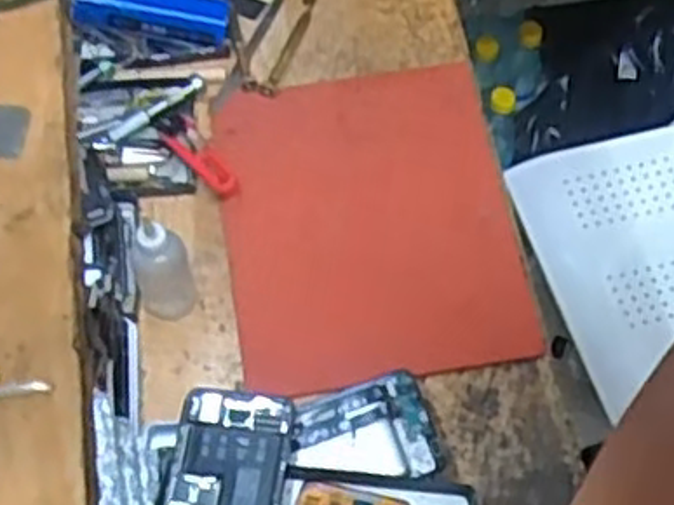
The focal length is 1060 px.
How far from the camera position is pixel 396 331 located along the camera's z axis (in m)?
0.729

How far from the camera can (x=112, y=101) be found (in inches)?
31.09

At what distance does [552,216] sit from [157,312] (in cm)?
51.3

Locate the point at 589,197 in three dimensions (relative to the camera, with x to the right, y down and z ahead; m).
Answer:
(0.265, -0.058, 1.102)

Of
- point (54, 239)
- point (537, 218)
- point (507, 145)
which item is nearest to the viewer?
point (54, 239)

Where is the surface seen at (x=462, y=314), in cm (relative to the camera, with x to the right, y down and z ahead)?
(8.7, 4.3, 72.9)

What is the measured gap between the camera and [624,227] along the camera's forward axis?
1088 mm

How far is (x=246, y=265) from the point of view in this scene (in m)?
0.747

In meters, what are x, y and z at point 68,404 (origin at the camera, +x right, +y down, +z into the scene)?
(-0.072, 0.041, 0.285)

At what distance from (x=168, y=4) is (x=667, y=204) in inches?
23.07

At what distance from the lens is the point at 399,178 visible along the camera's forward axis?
768 mm

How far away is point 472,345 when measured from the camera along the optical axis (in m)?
0.719

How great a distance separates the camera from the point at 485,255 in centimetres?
74.4

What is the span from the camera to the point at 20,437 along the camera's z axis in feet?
0.916

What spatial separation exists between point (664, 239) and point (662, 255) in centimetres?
2.1

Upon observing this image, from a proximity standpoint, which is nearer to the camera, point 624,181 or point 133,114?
point 133,114

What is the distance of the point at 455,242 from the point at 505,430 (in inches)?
5.56

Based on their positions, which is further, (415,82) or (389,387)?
(415,82)

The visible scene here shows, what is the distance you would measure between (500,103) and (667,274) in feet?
1.155

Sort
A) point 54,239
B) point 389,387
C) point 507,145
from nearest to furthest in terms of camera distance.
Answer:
point 54,239 < point 389,387 < point 507,145

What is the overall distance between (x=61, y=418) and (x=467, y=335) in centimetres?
46.9

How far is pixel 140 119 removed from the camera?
0.773 metres

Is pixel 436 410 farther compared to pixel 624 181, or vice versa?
pixel 624 181
